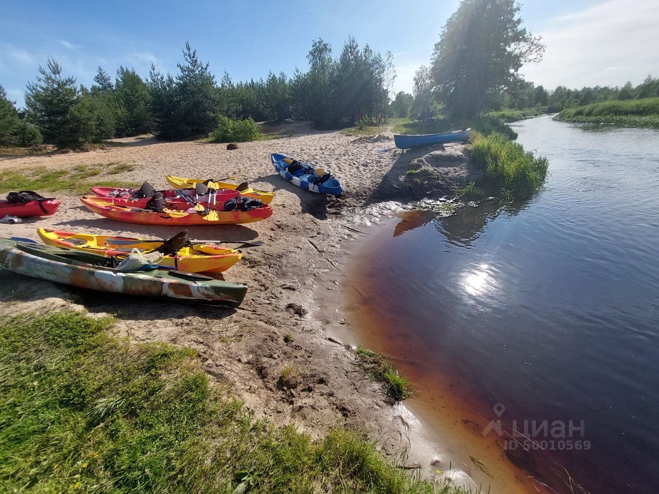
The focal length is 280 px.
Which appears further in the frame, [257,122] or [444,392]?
[257,122]

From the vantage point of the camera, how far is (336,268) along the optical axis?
736cm

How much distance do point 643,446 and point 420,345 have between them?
116 inches

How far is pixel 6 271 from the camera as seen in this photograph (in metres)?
4.83

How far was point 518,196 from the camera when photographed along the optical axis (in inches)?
500

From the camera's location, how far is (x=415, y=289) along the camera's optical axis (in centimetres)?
661

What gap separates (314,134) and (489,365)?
2488 centimetres

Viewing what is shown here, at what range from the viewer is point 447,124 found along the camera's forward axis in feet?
88.9

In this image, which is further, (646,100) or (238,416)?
(646,100)

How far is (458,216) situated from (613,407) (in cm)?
785

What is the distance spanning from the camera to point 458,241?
29.6 ft

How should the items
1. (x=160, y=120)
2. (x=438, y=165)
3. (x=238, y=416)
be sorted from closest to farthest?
(x=238, y=416)
(x=438, y=165)
(x=160, y=120)

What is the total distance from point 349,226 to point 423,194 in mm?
4791

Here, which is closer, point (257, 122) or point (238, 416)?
point (238, 416)

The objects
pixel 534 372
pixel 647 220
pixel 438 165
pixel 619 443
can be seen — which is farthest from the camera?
pixel 438 165

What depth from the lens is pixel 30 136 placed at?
738 inches

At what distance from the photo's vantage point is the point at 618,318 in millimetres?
5598

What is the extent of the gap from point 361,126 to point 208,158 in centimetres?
1876

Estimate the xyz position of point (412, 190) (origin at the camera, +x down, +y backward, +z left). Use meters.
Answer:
(-2.56, -12.59, -3.75)

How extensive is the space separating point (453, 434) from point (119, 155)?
2122cm

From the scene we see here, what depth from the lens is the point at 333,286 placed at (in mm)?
6633

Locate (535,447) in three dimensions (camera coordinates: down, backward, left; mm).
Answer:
(2634, -3635, -2694)

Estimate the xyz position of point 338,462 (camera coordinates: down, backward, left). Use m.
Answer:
(2.19, -2.81, -0.09)
